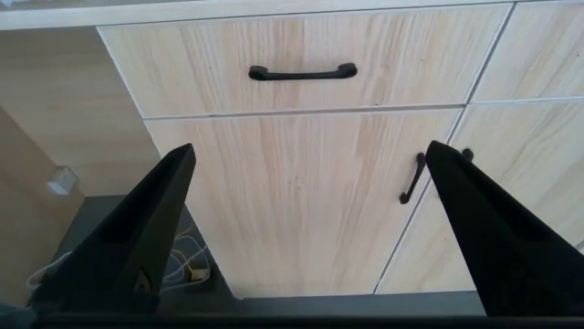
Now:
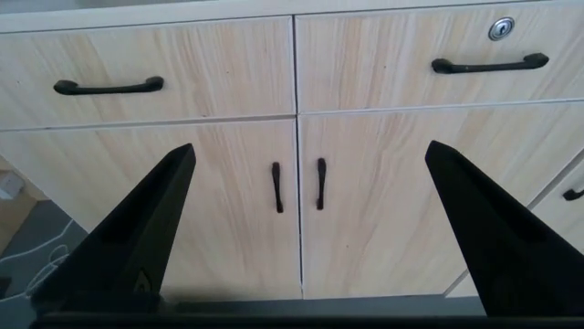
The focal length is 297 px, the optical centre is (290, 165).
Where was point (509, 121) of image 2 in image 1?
out of view
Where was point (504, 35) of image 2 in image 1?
out of view
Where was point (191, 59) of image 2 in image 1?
[390, 48]
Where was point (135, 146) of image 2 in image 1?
[291, 132]
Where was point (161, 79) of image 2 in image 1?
[354, 66]
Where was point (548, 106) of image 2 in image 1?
out of view
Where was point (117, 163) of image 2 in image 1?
[264, 149]
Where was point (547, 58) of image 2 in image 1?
out of view
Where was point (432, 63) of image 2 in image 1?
out of view
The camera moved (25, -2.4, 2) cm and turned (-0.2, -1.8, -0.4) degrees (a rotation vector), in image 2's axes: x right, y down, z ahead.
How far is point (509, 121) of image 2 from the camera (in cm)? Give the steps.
Same point in image 1: out of view, so can't triangulate
Estimated depth ≈ 45.9 cm
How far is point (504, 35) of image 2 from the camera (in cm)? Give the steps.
Same point in image 1: out of view, so can't triangulate
Estimated depth ≈ 34.4 cm
